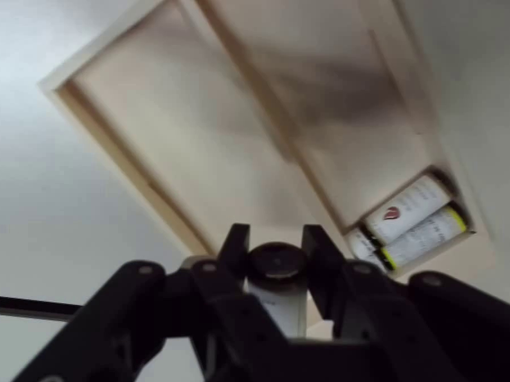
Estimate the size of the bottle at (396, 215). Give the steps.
Actual size ≈ 7.9 cm
Edge pixels: (351, 249), (446, 180)
Size in pixels = √((446 - 351)² + (249 - 180)²) = 117 px
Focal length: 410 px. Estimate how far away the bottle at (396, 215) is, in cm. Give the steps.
Distance from the camera = focal length · actual size / size in pixels = 410 · 7.9 / 117 = 27.7 cm
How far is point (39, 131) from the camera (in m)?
0.254
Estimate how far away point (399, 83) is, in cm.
25.3
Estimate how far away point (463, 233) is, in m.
0.296
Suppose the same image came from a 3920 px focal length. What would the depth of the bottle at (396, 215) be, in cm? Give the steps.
Distance from the camera = focal length · actual size / size in pixels = 3920 · 7.9 / 117 = 264.7 cm
